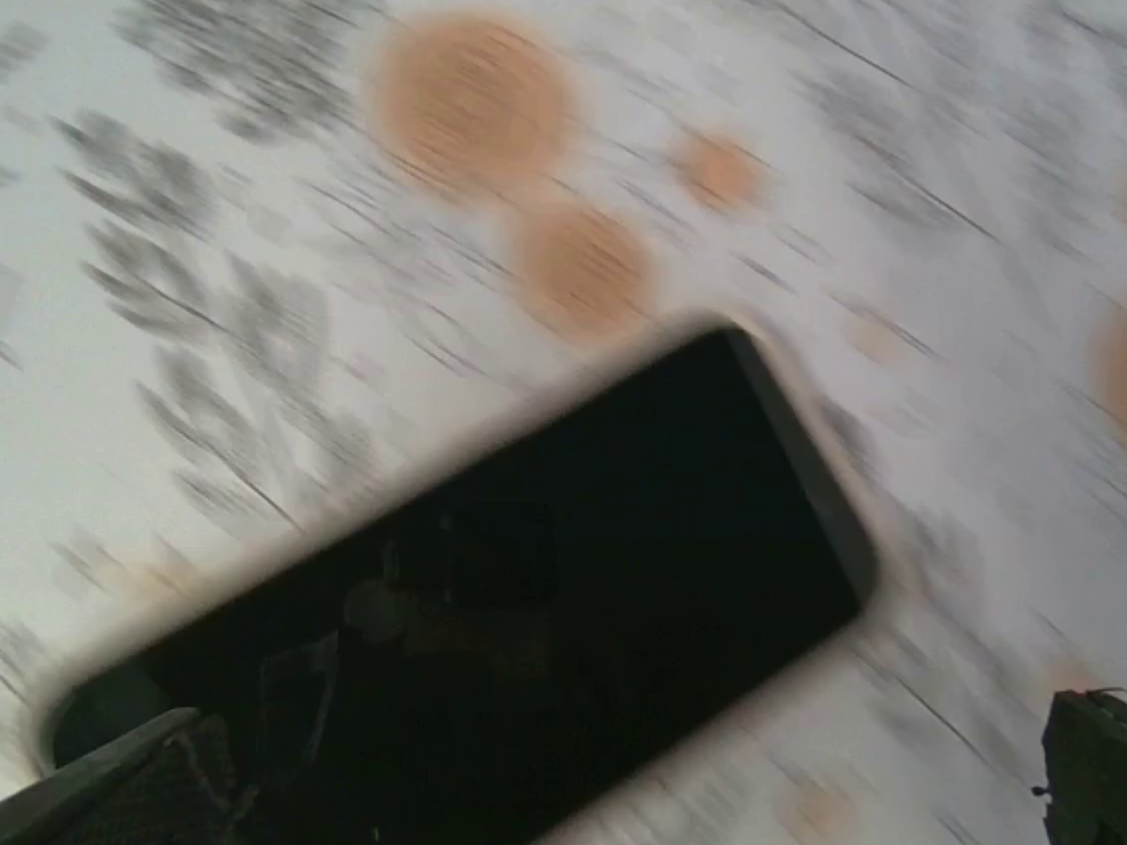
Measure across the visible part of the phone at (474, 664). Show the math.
Actual span ≈ 7.0 cm
Endpoints: (384, 504), (563, 823)
Apparent span = sqrt((563 - 384)^2 + (823 - 504)^2) = 366 px
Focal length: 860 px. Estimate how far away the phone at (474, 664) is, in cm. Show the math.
Depth = focal length * actual span / apparent span = 860 * 7.0 / 366 = 16.4 cm
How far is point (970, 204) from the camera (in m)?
0.195
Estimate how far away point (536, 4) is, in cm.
18.2
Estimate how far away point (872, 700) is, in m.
0.177
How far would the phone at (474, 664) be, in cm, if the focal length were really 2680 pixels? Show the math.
Depth = focal length * actual span / apparent span = 2680 * 7.0 / 366 = 51.3 cm
